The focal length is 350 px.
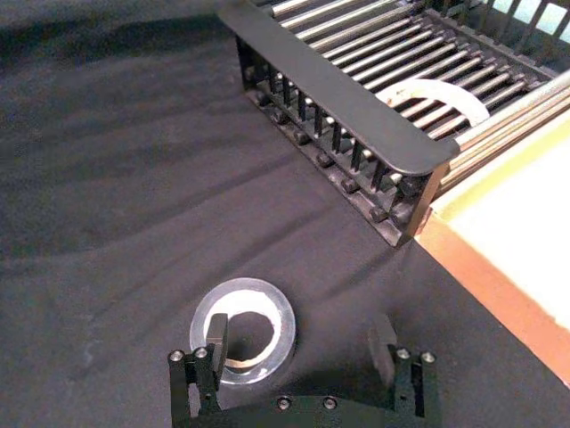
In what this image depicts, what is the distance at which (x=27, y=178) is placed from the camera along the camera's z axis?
0.986 ft

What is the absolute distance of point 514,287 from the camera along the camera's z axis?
0.616 feet

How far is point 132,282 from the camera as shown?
0.239 metres

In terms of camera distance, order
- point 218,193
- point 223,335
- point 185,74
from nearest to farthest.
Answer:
point 223,335 → point 218,193 → point 185,74

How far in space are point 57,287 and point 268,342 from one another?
0.153 meters

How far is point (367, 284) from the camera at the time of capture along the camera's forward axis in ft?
0.743

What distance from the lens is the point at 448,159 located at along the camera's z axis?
170 millimetres

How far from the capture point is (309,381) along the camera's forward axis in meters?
0.197

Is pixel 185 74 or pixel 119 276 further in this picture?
pixel 185 74

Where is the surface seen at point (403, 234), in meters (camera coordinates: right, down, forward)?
(0.076, 0.010, 0.229)

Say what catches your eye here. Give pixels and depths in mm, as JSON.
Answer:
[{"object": "silver tape", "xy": [242, 329], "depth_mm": 215}]

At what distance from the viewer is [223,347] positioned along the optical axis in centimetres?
16.3

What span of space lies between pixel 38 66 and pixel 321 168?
1.188ft

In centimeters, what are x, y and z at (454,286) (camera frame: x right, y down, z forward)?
(10.7, 4.3, 22.3)

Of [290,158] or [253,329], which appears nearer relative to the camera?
[253,329]

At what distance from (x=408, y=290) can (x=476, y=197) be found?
0.085m

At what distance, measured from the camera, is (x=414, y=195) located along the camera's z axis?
0.654ft

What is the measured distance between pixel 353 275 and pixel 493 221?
110 millimetres
